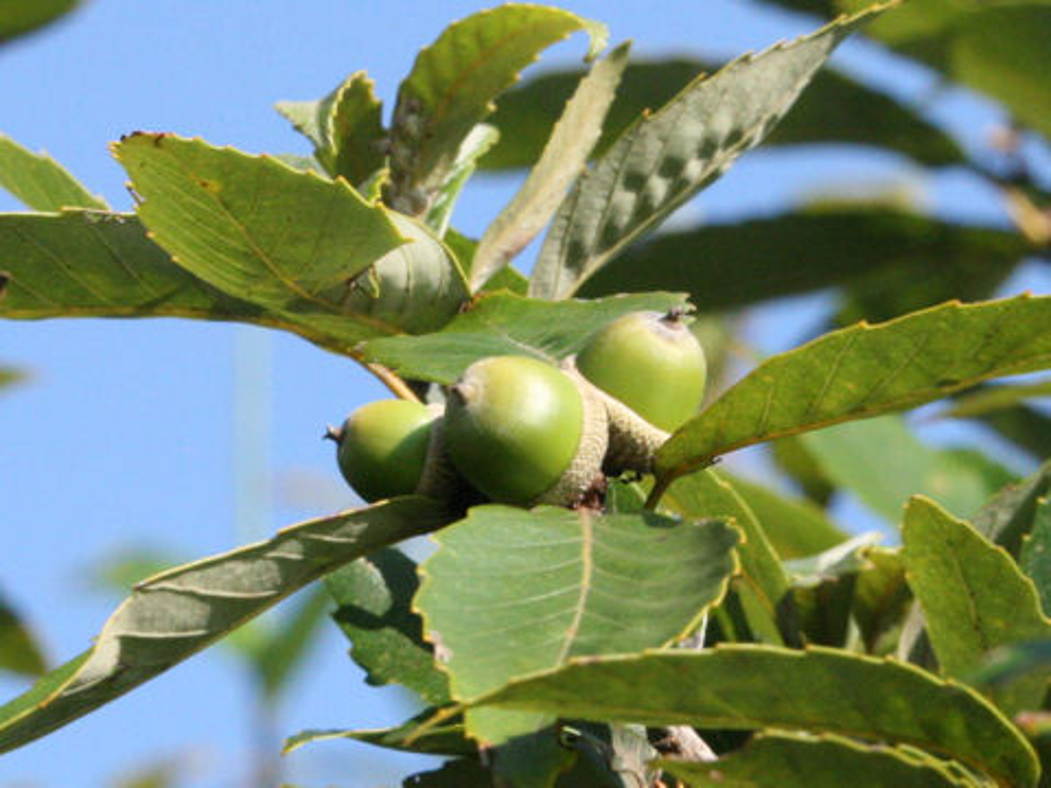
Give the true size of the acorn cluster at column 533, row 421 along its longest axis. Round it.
2 inches
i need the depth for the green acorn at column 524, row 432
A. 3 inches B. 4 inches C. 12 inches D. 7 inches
C
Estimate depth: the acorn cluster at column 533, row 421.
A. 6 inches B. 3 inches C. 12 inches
C
